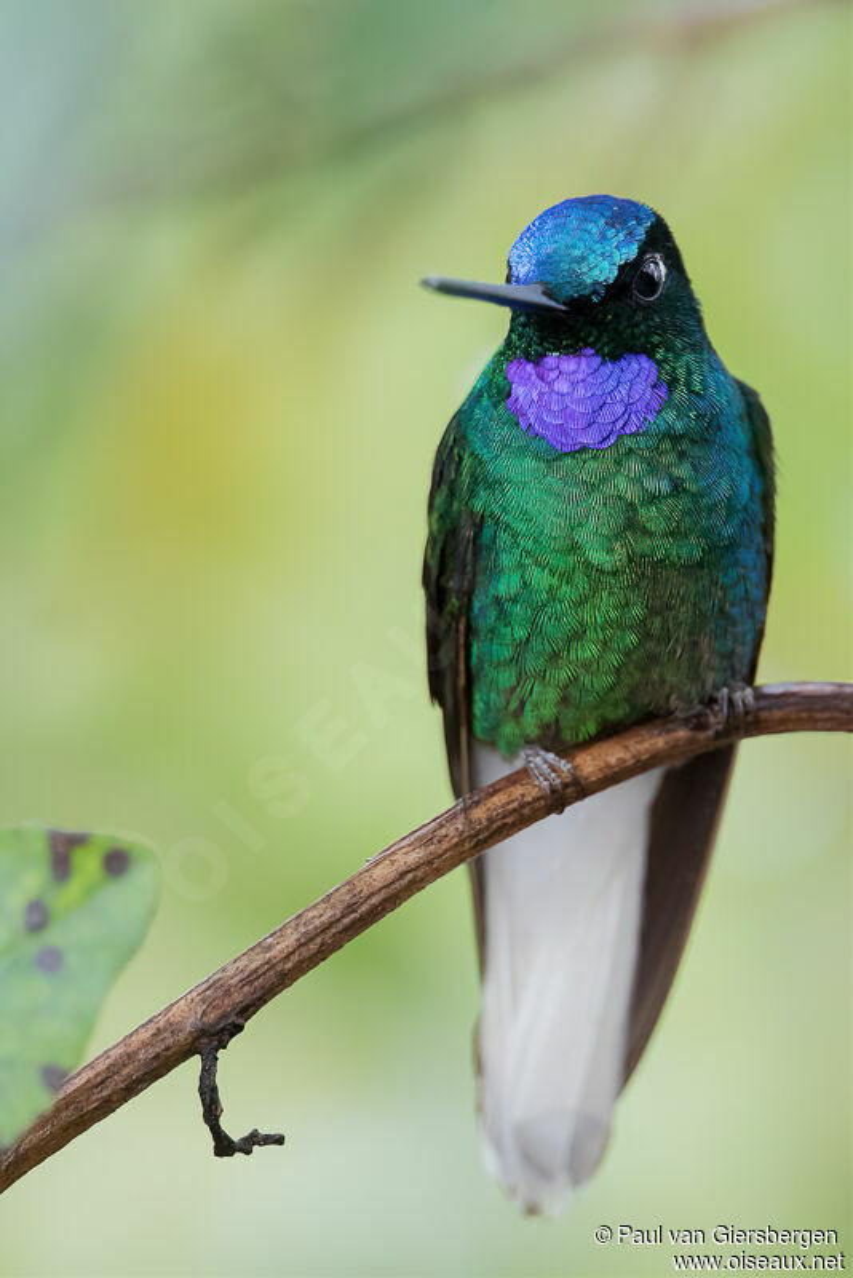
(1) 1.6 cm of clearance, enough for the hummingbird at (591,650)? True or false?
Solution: false
